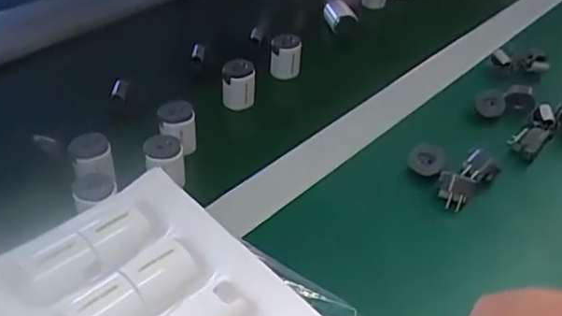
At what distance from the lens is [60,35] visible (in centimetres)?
112.0

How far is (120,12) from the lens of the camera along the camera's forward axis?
1055 mm

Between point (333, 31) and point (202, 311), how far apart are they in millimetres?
461

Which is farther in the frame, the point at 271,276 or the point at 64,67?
the point at 64,67

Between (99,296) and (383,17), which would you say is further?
(383,17)

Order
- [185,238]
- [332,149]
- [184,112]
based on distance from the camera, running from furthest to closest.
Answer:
[332,149]
[184,112]
[185,238]

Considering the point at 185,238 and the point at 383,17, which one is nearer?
the point at 185,238

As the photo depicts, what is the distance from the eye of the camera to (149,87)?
3.778 ft

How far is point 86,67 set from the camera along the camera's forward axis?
1120 mm

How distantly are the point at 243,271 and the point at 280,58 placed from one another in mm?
311

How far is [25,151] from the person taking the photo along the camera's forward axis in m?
1.203

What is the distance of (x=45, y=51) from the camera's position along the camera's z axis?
113.1 centimetres

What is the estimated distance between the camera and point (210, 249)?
34.1cm

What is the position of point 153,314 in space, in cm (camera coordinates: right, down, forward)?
(-6.9, 8.4, 30.7)

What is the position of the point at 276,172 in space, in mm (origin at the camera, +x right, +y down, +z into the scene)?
(-4, 13, 507)

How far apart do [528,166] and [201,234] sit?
12.22 inches

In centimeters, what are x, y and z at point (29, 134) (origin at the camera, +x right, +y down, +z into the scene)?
(-53.6, -5.1, 121.1)

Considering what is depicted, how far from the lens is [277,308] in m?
0.315

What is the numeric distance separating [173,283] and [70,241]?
0.065 metres

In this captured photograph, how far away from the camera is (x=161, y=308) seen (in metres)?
0.309

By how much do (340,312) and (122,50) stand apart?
86.8 centimetres

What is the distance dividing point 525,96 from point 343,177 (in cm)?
20.9

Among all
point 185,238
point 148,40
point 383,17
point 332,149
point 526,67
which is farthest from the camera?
point 148,40
